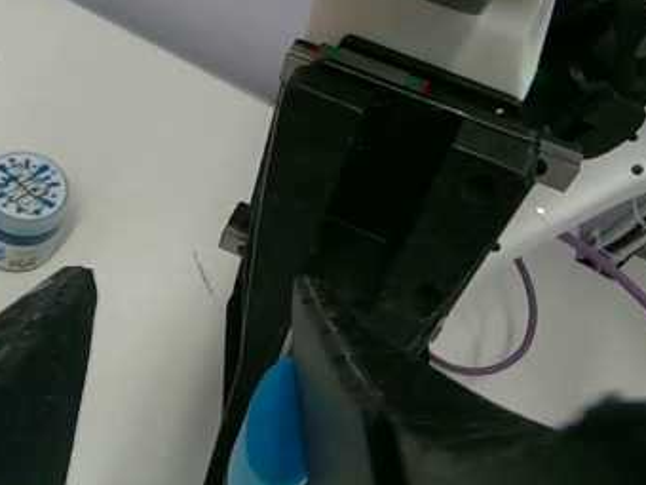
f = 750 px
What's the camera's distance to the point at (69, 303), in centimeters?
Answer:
12
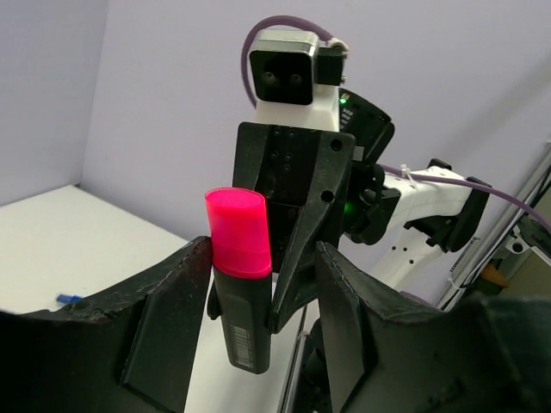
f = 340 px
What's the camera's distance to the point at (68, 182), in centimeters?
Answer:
90
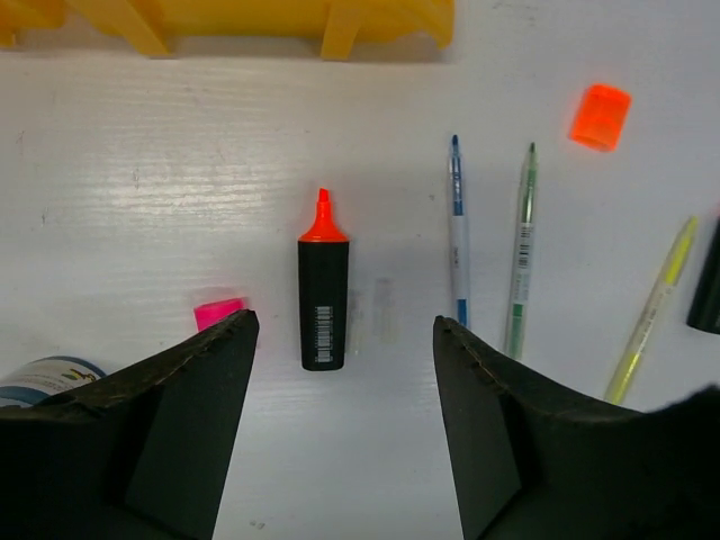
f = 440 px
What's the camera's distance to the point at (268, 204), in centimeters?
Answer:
24
